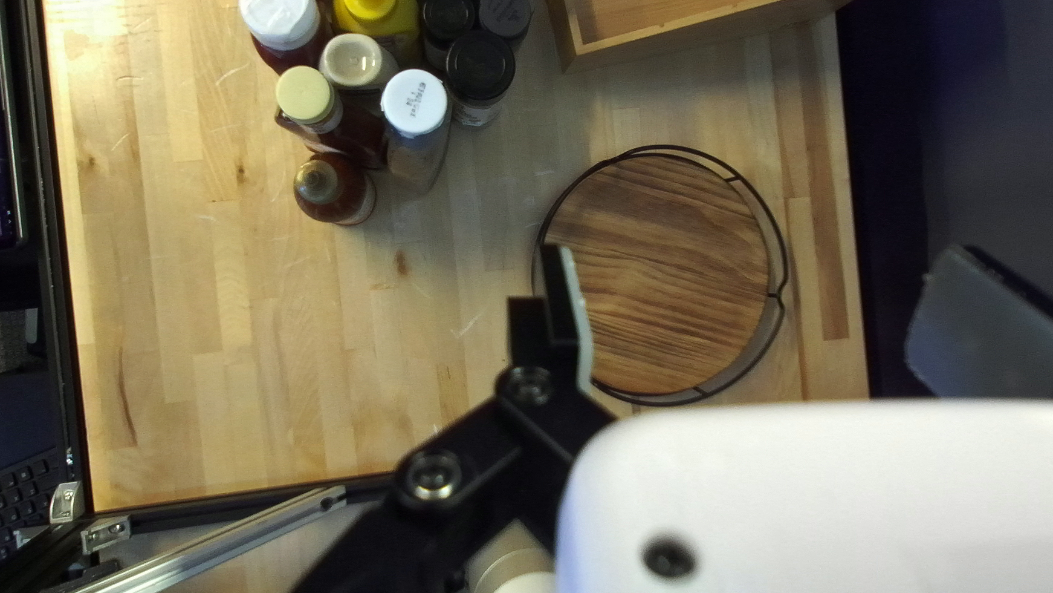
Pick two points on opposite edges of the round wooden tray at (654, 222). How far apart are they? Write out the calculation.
Physical size ≈ 23.2 cm
Edges: (622, 156), (707, 382)
Apparent size = sqrt((707 - 622)^2 + (382 - 156)^2) = 241 px
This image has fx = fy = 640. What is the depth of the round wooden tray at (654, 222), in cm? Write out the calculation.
Distance = focal length * physical size / apparent size = 640 * 23.2 / 241 = 61.6 cm
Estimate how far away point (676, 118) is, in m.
0.64
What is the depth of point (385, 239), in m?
0.61
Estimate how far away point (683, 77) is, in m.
0.64
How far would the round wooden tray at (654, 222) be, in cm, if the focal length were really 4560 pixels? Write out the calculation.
Distance = focal length * physical size / apparent size = 4560 * 23.2 / 241 = 439.0 cm
